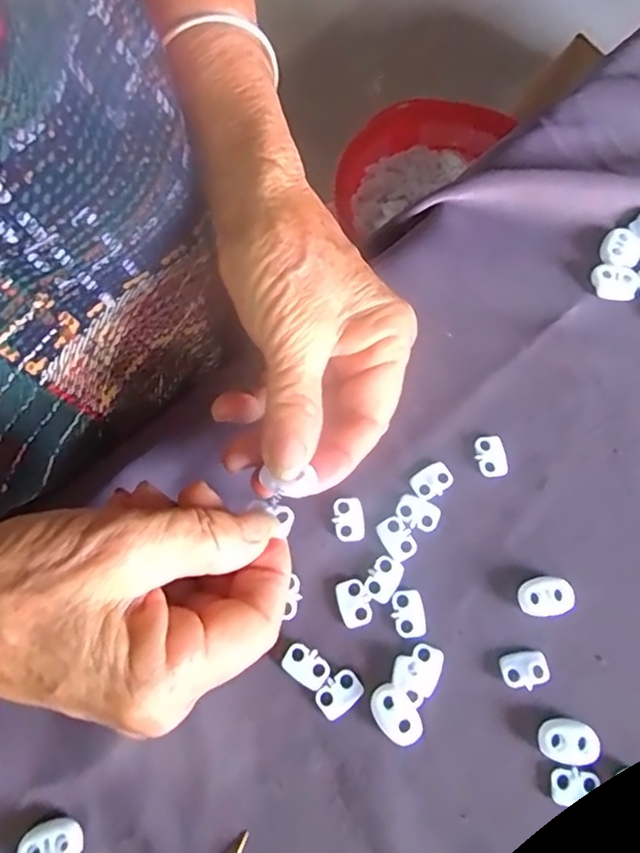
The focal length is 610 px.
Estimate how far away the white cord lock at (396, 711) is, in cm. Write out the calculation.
Edges: (376, 688), (415, 742)
Physical size ≈ 2.6 cm
Size in pixels = √((415 − 376)² + (742 − 688)²) = 67 px
Depth = focal length × physical size ÷ size in pixels = 610 × 2.6 ÷ 67 = 23.7 cm
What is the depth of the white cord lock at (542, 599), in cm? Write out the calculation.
Edges: (516, 597), (575, 597)
Physical size ≈ 2.5 cm
Size in pixels = 575 − 516 = 59 px
Depth = focal length × physical size ÷ size in pixels = 610 × 2.5 ÷ 59 = 25.8 cm
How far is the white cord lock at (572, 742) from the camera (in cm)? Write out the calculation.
Edges: (537, 742), (600, 742)
Physical size ≈ 2.4 cm
Size in pixels = 600 − 537 = 63 px
Depth = focal length × physical size ÷ size in pixels = 610 × 2.4 ÷ 63 = 23.2 cm
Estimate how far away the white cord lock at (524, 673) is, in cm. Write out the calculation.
Edges: (499, 670), (549, 670)
Physical size ≈ 2.0 cm
Size in pixels = 549 − 499 = 50 px
Depth = focal length × physical size ÷ size in pixels = 610 × 2.0 ÷ 50 = 24.4 cm
